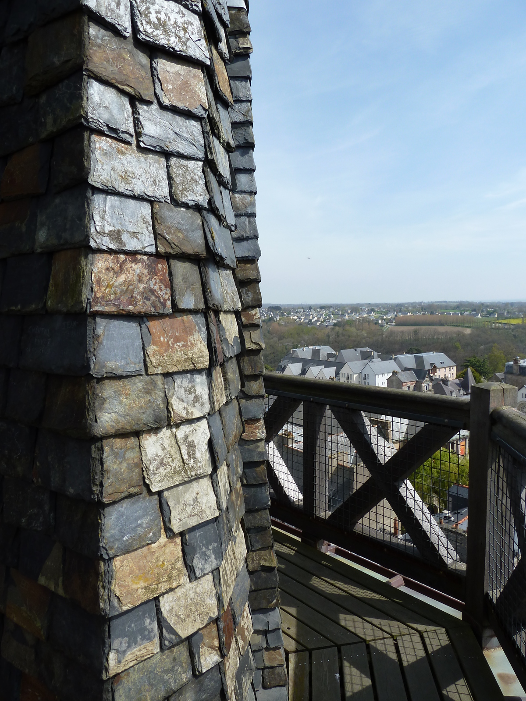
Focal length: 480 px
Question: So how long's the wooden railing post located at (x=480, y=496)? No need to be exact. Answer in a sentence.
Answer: The span of the wooden railing post located at (x=480, y=496) along its longest direction is 107 centimetres.

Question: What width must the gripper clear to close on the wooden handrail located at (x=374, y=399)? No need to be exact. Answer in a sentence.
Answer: From the image, the width of the wooden handrail located at (x=374, y=399) is estimated at 12 centimetres.

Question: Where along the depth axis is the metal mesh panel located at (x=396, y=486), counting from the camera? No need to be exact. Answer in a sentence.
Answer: Looking through the camera, the metal mesh panel located at (x=396, y=486) is about 228 centimetres away.

